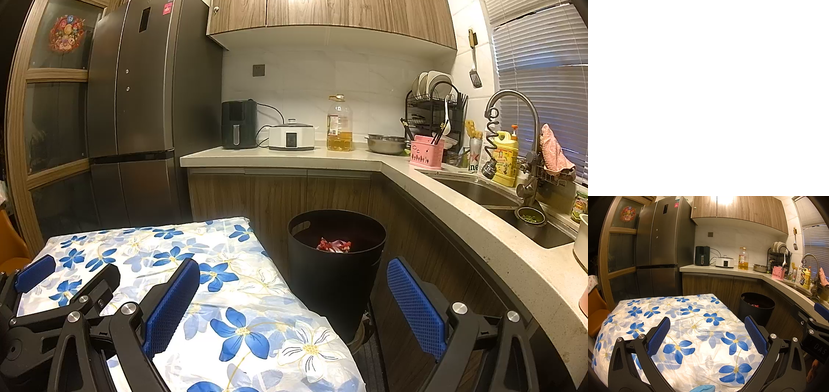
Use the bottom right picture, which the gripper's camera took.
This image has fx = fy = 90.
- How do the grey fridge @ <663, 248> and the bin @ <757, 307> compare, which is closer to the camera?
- Of the grey fridge @ <663, 248> and the bin @ <757, 307>, the lower depth value goes to the bin.
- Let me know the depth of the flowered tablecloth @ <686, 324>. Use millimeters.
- Looking through the camera, the flowered tablecloth @ <686, 324> is about 361 millimetres away.
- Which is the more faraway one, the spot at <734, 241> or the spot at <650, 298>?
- Ranking the spot at <734, 241> and the spot at <650, 298> by depth, the farther comes out as the spot at <734, 241>.
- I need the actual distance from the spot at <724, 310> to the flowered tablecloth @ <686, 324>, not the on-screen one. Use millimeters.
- Straight-line distance, the spot at <724, 310> to the flowered tablecloth @ <686, 324>: 240 millimetres.
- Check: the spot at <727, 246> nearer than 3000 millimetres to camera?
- Yes.
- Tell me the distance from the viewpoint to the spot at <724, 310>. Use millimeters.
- The spot at <724, 310> is at a depth of 511 millimetres.
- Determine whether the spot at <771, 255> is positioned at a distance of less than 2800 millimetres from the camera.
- Yes.
